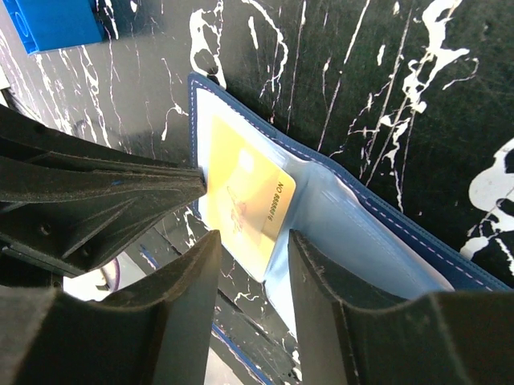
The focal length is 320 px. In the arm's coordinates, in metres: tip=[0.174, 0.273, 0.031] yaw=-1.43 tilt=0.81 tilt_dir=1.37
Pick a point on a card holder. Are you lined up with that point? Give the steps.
Card holder: at (354, 228)
Going straight down, the gripper lands at: (267, 228)
Error right in the picture ≈ 0.043 m
Error up in the picture ≈ 0.028 m
Picture right, in the arm's axes = (cos(yaw), sin(yaw)) = (cos(-1.43), sin(-1.43)) = (0.140, -0.990)
Picture up, in the arm's axes = (-sin(yaw), cos(yaw)) = (0.990, 0.140)
Move = error right × picture right + error up × picture up = 0.043 × (0.140, -0.990) + 0.028 × (0.990, 0.140) = (0.034, -0.039) m
Goal = tip + move = (0.174, 0.273) + (0.034, -0.039) = (0.208, 0.234) m
Distance to move = √(0.034² + (-0.039)²) = 0.052 m
Lined up (within 0.02 m)? 0.052 ≥ 0.02, so no
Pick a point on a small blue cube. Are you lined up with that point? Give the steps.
Small blue cube: at (49, 24)
Going straight down, the gripper lands at: (267, 228)
Error right in the picture ≈ -0.151 m
Error up in the picture ≈ 0.079 m
Picture right, in the arm's axes = (cos(yaw), sin(yaw)) = (cos(-1.43), sin(-1.43)) = (0.140, -0.990)
Picture up, in the arm's axes = (-sin(yaw), cos(yaw)) = (0.990, 0.140)
Move = error right × picture right + error up × picture up = -0.151 × (0.140, -0.990) + 0.079 × (0.990, 0.140) = (0.057, 0.161) m
Goal = tip + move = (0.174, 0.273) + (0.057, 0.161) = (0.231, 0.434) m
Distance to move = √(0.057² + 0.161²) = 0.171 m
Lined up (within 0.02 m)? 0.171 ≥ 0.02, so no
